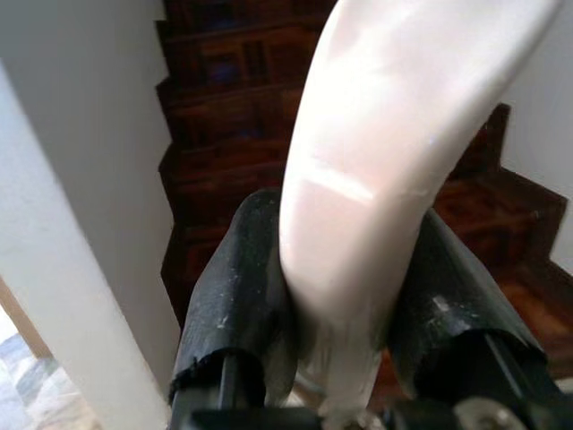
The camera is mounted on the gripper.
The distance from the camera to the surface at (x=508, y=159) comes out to 0.976 metres.
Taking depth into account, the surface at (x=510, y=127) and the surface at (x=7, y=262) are 1.112 metres apart.
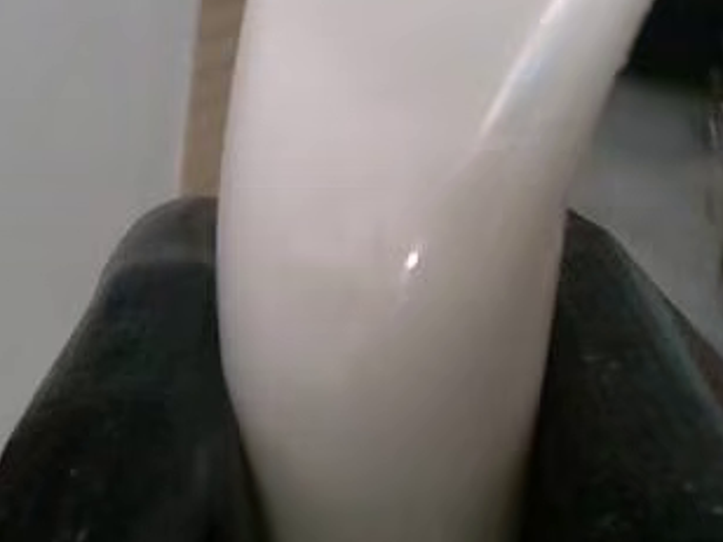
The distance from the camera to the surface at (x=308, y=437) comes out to 0.061 metres.
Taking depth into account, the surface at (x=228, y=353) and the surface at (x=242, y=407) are 0.004 metres apart.
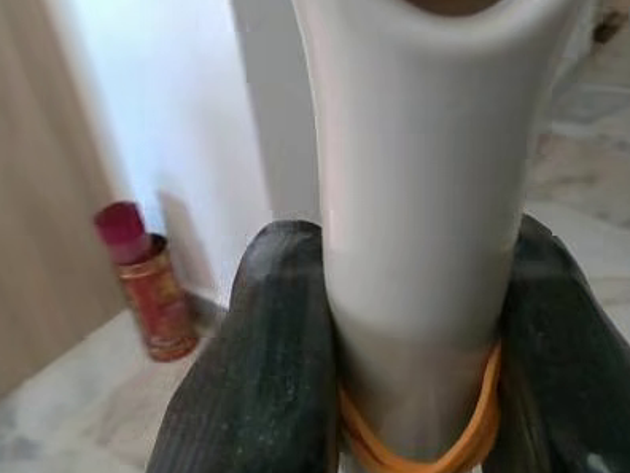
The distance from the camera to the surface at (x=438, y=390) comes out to 0.072 metres.
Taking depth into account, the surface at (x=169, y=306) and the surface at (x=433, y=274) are 1.200 metres apart.
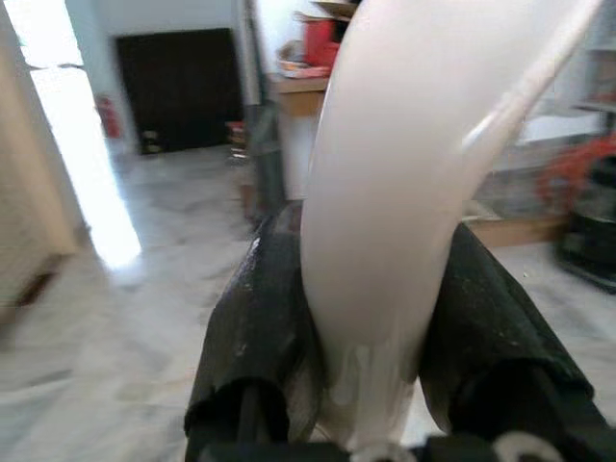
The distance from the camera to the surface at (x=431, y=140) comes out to 0.075 metres.
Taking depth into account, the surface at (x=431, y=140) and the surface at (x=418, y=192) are 0.010 metres apart.
